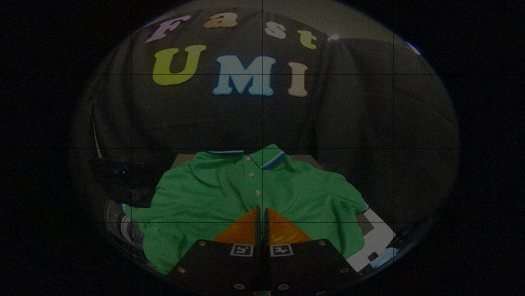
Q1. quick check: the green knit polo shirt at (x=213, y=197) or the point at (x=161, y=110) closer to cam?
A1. The green knit polo shirt at (x=213, y=197).

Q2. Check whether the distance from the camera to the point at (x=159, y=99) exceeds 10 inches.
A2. Yes.

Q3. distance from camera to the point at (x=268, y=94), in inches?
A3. About 29.6 inches.

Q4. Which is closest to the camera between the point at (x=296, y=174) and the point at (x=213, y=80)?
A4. The point at (x=296, y=174).

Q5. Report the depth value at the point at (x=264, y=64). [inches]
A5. About 25.4 inches.

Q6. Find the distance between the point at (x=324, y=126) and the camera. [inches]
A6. About 35.5 inches.

